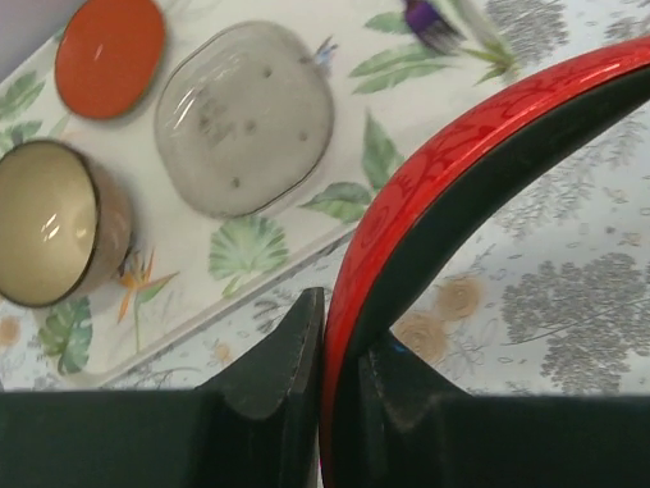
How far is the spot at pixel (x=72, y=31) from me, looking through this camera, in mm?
456 millimeters

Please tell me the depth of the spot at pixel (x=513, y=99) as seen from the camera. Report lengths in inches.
4 inches

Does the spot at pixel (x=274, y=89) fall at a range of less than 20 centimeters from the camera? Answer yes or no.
no

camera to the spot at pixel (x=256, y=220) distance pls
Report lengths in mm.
395 millimeters

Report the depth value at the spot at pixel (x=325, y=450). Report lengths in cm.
10 centimeters

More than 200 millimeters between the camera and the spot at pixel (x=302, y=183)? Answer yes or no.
yes

